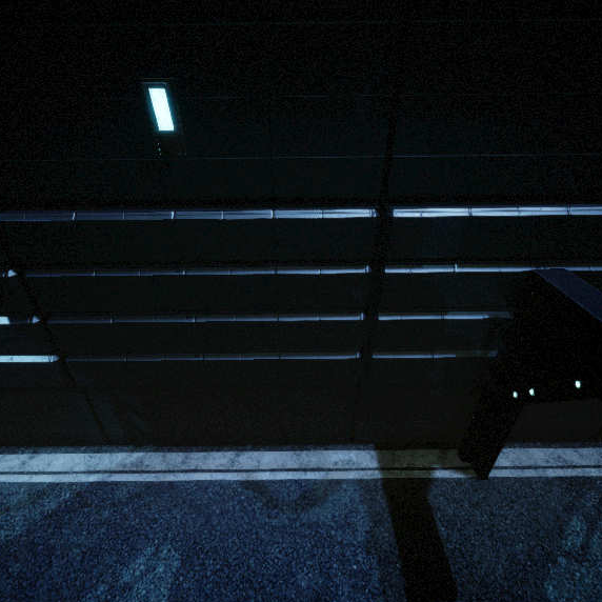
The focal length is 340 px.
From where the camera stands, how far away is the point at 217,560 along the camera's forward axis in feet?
20.7

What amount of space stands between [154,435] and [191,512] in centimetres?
202

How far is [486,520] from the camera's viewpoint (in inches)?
273

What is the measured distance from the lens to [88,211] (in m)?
5.16

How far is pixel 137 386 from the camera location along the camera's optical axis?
7213mm

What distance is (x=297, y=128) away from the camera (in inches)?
184

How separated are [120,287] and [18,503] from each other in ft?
18.7

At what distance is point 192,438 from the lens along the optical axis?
8163 millimetres

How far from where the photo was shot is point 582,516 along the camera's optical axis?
7009 millimetres

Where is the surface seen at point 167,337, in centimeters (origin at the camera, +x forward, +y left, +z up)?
(626, 249, -68)

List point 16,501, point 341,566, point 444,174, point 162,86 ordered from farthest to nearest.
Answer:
1. point 16,501
2. point 341,566
3. point 444,174
4. point 162,86

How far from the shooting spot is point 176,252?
536 cm

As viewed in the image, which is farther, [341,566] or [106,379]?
[106,379]

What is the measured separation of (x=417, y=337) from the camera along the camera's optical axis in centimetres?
636

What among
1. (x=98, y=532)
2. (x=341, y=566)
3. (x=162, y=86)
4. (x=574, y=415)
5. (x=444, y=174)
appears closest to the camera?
(x=162, y=86)

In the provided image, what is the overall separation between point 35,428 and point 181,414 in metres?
3.59

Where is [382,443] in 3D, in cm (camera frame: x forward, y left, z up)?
(843, -203, -356)

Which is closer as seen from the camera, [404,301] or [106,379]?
[404,301]

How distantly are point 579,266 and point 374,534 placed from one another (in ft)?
20.3

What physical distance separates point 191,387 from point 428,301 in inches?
203

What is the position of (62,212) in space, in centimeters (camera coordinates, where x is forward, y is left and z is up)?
(513, 367, 137)

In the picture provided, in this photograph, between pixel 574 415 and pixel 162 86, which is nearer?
pixel 162 86

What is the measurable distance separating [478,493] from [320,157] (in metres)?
7.66
